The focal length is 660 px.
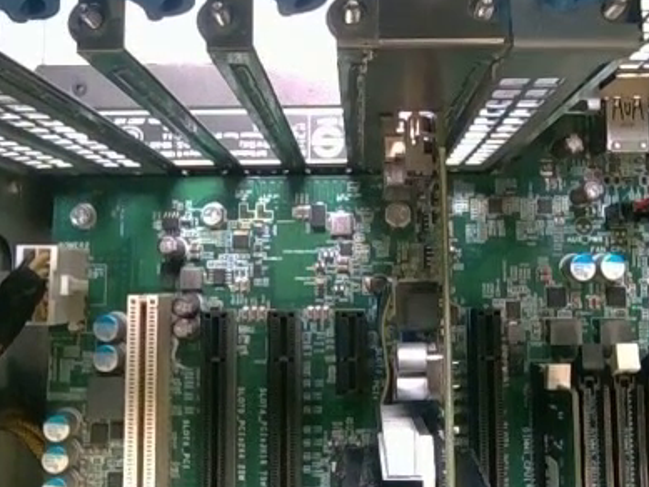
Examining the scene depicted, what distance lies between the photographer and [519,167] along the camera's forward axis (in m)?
0.207

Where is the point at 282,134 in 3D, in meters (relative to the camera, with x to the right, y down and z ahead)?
(-0.010, -0.027, 0.162)

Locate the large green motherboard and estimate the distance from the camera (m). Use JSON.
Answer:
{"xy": [276, 246], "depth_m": 0.210}

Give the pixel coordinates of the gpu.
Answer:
[419,314]

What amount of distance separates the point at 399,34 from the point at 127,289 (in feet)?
0.463

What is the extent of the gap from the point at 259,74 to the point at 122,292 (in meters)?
0.119

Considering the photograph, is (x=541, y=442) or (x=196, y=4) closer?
(x=196, y=4)

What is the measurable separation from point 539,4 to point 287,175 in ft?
0.405

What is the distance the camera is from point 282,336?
0.673 ft

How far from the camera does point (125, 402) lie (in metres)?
0.196

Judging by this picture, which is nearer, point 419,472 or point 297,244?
point 419,472

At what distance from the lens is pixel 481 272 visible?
206 millimetres

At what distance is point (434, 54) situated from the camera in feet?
0.342

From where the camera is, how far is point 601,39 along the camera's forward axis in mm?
99

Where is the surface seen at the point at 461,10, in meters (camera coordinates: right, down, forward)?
(0.021, -0.036, 0.100)

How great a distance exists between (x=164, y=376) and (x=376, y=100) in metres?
0.115

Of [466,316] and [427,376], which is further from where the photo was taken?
[466,316]

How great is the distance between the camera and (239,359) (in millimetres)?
208

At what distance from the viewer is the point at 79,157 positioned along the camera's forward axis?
0.614 ft
